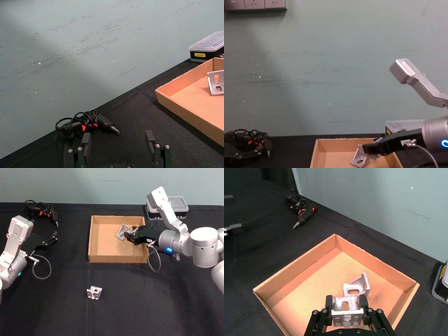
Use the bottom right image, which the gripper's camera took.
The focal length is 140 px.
Find the real distance, not the image one, between the spot at pixel (353, 252) and the spot at pixel (356, 181). (Unit: centimetres) Reply in plain English.
Answer: It's about 49.4 centimeters.
What's the range from the camera to the spot at pixel (243, 312)? (Unit: centimetres) Reply in plain English.
Answer: About 23.8 centimeters.
If I drew a straight line from the spot at pixel (278, 304) to the spot at pixel (265, 223), how long would it be? (Unit: centimetres) Reply in plain English.
Answer: I'd say 27.7 centimeters.
Along the viewing direction, how far away is the spot at pixel (356, 181)? (Unit: centimetres) Reply in plain English.
Answer: Somewhere near 66.1 centimeters.
Determine whether the spot at pixel (278, 304) or the spot at pixel (236, 221) is closer to the camera. Reply in plain English.
Answer: That's the spot at pixel (278, 304).
Judging from the image, how far is the spot at pixel (243, 312) from the spot at pixel (236, 221)? (Unit: centimetres) Reply in plain English.
Answer: I get 31.5 centimeters.
Estimate the camera's range to the spot at pixel (265, 223). (Unit: centimetres) Reply in plain English.
Answer: Roughly 42.1 centimeters from the viewpoint.
the spot at pixel (441, 253) further from lens than the spot at pixel (353, 252)
Answer: yep
